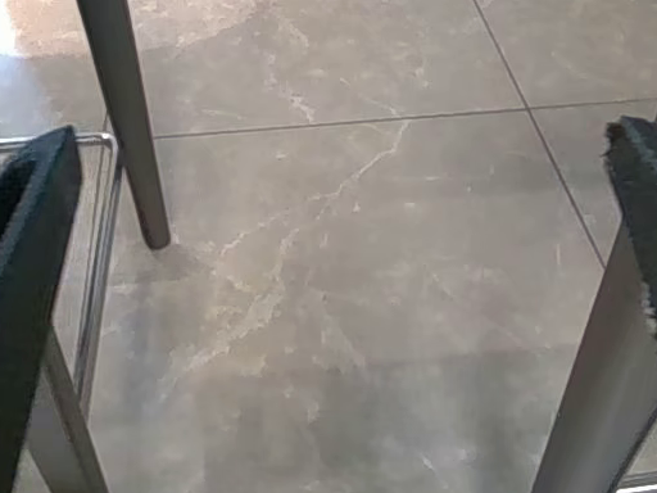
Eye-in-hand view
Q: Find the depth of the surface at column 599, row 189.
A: approximately 106 cm
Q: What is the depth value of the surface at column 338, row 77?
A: approximately 122 cm
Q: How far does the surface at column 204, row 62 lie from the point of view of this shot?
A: approximately 124 cm
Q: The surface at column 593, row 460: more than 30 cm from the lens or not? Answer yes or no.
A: yes
